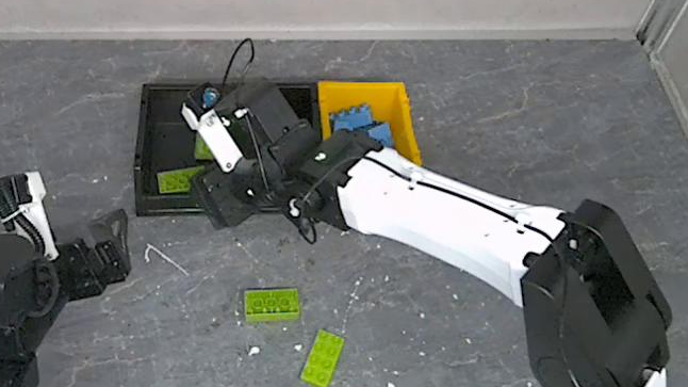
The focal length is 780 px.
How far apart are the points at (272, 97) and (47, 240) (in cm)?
26.5
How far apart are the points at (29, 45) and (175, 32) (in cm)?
23.1
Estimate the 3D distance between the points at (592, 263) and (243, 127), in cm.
31.6
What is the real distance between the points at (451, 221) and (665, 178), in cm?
64.9
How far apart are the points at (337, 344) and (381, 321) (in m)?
0.066
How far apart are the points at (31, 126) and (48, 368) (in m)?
0.366
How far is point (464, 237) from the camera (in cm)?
57.6
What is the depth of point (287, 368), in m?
0.895
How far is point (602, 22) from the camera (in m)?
1.263
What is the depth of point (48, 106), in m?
1.149
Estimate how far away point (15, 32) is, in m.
1.261
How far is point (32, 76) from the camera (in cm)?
118.5
